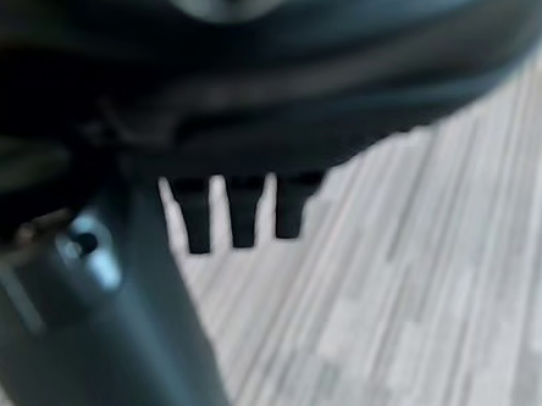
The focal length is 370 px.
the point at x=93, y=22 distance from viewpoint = 46 mm
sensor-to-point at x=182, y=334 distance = 66 mm
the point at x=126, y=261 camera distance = 55 mm
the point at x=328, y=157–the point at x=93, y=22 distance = 39 mm
